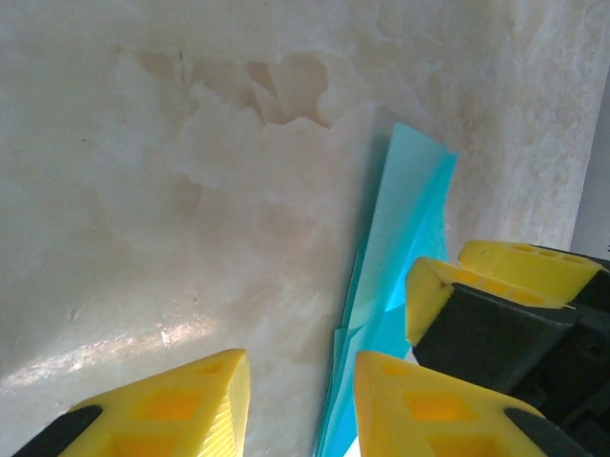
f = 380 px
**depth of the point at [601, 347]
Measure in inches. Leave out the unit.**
4.6

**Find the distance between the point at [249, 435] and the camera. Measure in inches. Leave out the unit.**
6.3

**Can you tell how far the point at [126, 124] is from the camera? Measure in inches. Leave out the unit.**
4.1

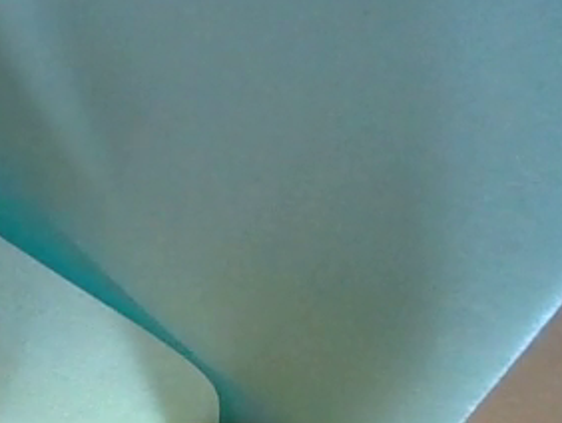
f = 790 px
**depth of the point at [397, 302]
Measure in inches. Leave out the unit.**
3.2

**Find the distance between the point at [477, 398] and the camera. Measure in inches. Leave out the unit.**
3.2

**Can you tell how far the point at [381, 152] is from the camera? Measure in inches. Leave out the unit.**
3.0

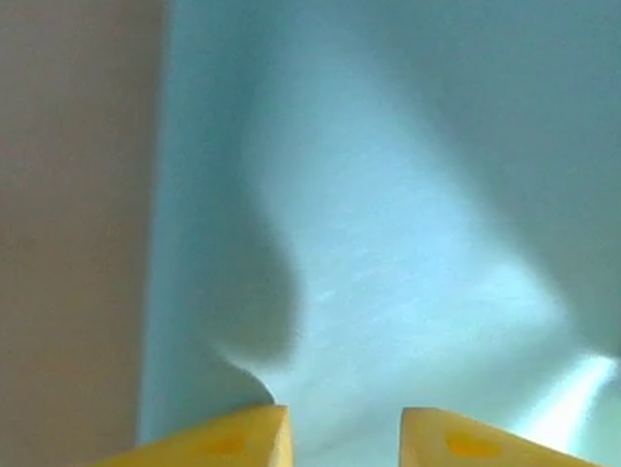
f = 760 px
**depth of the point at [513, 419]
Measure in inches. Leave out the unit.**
4.7

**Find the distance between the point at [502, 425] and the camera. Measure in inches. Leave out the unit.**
4.7

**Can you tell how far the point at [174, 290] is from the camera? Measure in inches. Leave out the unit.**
3.8

